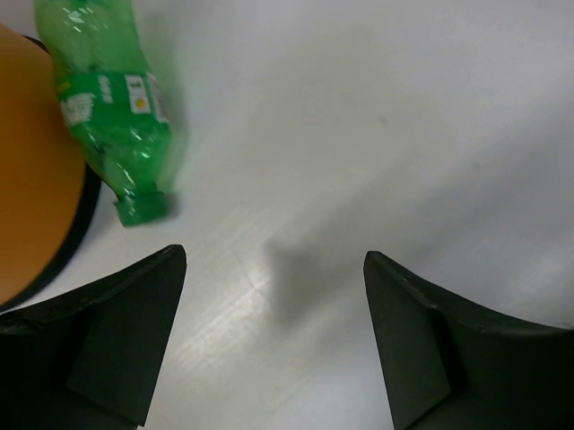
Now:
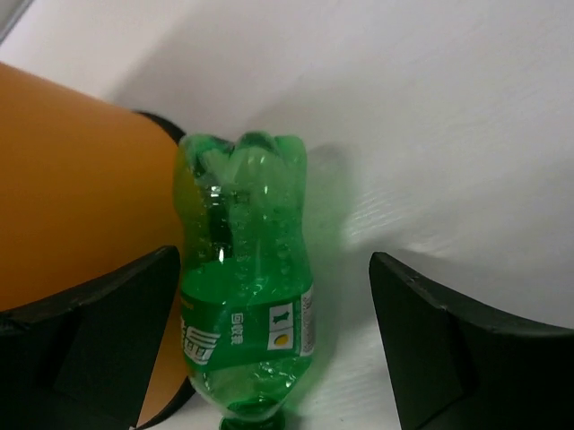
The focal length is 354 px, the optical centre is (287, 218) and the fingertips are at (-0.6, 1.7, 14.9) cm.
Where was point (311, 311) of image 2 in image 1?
[160, 93]
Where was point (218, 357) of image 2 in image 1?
[97, 115]
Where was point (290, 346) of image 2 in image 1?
[148, 110]
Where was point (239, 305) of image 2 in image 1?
[103, 71]
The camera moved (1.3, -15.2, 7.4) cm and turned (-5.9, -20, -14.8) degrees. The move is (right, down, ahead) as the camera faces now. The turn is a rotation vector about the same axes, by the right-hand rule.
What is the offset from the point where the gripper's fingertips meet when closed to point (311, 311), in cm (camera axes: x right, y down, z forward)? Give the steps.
In image 1: (160, 93)
Lens distortion: small
With the camera's turn undone = (160, 93) rotated by (5.9, 20, 14.8) degrees = (325, 44)
Disparity in y = 44 - 311 = -267 px
Pixels from centre = 44 - 218 = -174 px
Depth = (focal length × move down - pixels from centre × move ahead) / disparity = (354 × (-15.2) - (-174) × 7.4) / (-267) = (-5380.8 - (-1287.6)) / (-267) = -4093.2 / (-267) = 15.3 cm
Right of the camera = (x - centre x) × depth / focal length = (311 - 287) × 15.3 / 354 = 1.0 cm
Down from the camera = (y - centre y) × depth / focal length = (311 - 218) × 15.3 / 354 = 4.0 cm
Offset = (right, down, depth) - fingertips = (1.0, 4.0, 15.3) - (-0.6, 1.7, 14.9) = (1.6, 2.3, 0.4) cm
Between the fingers? maybe
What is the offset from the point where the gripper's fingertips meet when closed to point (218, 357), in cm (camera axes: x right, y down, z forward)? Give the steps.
In image 1: (97, 115)
Lens distortion: small
With the camera's turn undone = (97, 115) rotated by (5.9, 20, 14.8) degrees = (264, 59)
Disparity in y = 59 - 357 = -298 px
Pixels from centre = 59 - 218 = -159 px
Depth = (focal length × move down - pixels from centre × move ahead) / disparity = (354 × (-15.2) - (-159) × 7.4) / (-298) = (-5380.8 - (-1176.6)) / (-298) = -4204.2 / (-298) = 14.1 cm
Right of the camera = (x - centre x) × depth / focal length = (218 - 287) × 14.1 / 354 = -2.7 cm
Down from the camera = (y - centre y) × depth / focal length = (357 - 218) × 14.1 / 354 = 5.5 cm
Offset = (right, down, depth) - fingertips = (-2.7, 5.5, 14.1) - (-0.6, 1.7, 14.9) = (-2.1, 3.8, -0.8) cm
Between the fingers? no
